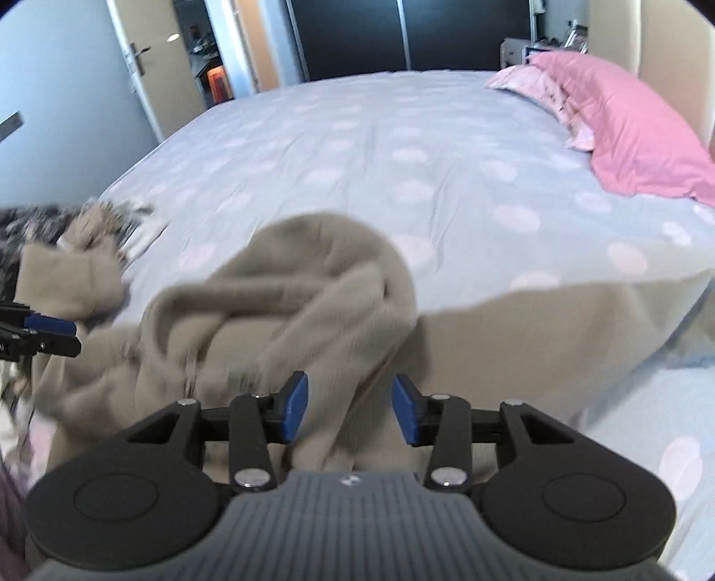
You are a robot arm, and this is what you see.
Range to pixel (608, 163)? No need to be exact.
0.49 m, roughly.
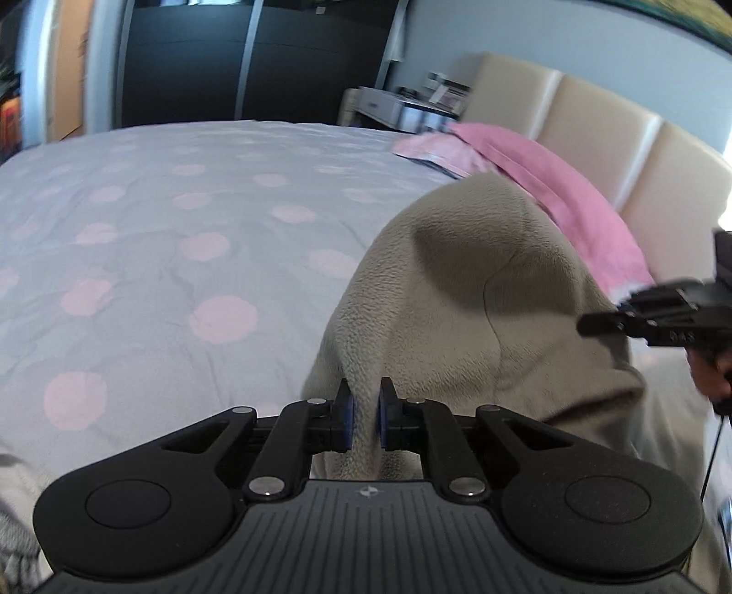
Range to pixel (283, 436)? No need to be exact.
0.08 m, roughly.
